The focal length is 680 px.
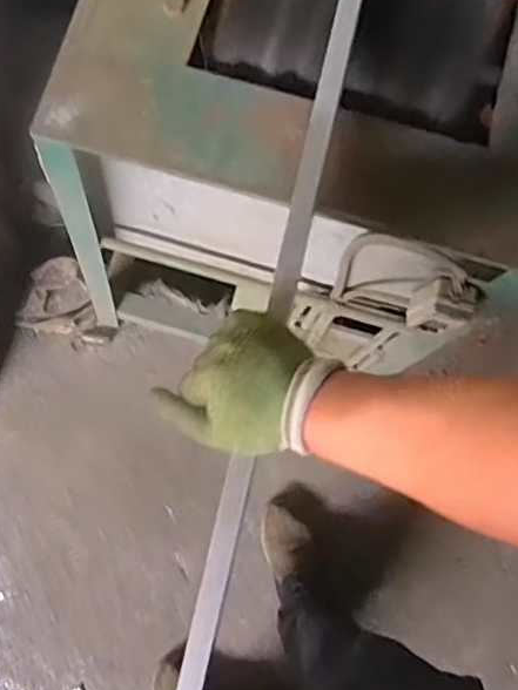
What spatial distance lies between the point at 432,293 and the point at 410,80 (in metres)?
0.24

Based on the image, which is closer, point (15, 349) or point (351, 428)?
point (351, 428)

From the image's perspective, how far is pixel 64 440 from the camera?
136.3 centimetres

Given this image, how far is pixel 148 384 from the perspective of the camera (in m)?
1.41

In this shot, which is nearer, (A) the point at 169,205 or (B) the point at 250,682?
(A) the point at 169,205

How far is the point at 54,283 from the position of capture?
4.421ft

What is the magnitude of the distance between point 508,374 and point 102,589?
3.156 feet

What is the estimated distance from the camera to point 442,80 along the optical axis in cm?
80.8

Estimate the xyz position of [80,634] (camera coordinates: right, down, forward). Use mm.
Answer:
(-345, 558, 1280)

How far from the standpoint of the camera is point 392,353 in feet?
3.70

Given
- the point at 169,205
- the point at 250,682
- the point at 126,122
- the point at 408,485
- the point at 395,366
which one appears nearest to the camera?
the point at 408,485

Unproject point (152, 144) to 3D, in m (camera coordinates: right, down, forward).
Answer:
(-0.118, -0.219, 0.737)

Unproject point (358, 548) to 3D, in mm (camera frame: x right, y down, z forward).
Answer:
(189, 399, 1372)

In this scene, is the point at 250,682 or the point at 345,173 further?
the point at 250,682

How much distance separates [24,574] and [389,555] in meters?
0.72

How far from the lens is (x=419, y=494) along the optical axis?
0.48m

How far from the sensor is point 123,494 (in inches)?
53.27

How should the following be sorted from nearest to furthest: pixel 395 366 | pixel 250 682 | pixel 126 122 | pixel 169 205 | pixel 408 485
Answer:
1. pixel 408 485
2. pixel 126 122
3. pixel 169 205
4. pixel 395 366
5. pixel 250 682

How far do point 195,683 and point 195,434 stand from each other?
0.21 metres

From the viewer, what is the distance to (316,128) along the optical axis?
64.8 cm

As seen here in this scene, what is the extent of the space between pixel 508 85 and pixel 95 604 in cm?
110.8

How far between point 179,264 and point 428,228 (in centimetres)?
42.7

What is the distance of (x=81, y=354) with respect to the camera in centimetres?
138.9
